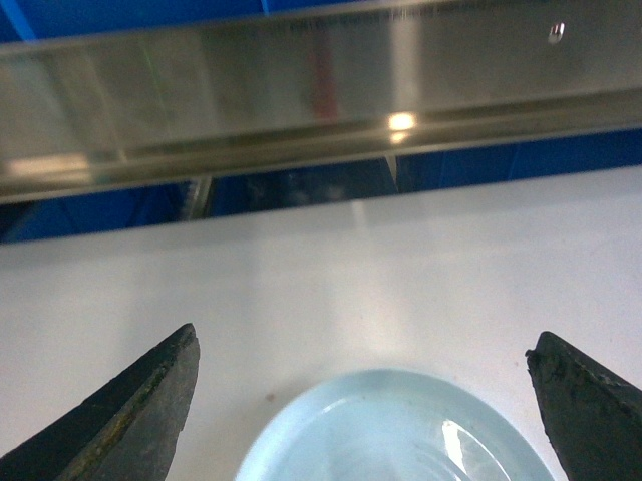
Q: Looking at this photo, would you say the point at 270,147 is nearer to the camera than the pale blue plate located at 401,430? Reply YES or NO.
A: NO
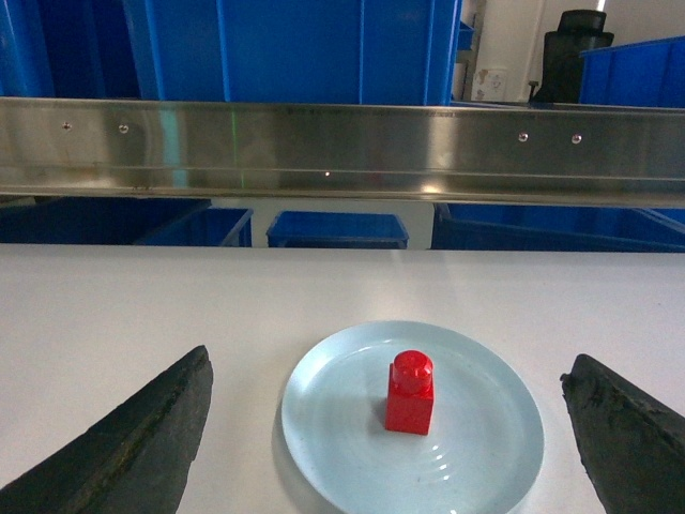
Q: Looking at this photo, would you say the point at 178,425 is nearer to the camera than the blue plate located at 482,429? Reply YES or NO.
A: YES
